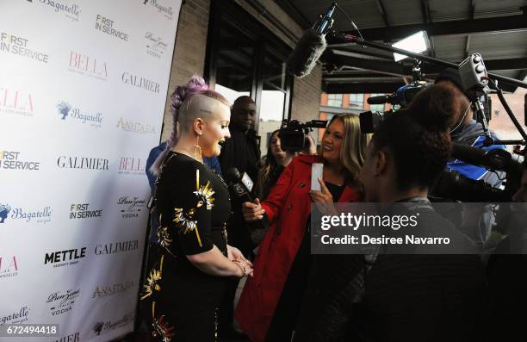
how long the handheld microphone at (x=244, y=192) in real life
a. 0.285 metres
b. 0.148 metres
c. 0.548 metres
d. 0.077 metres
a.
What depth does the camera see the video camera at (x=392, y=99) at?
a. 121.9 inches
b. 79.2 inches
b.
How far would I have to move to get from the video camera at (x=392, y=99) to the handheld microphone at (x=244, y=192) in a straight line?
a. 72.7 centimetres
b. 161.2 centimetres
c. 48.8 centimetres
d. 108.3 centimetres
a.
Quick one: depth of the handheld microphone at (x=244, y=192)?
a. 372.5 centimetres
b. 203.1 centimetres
b.
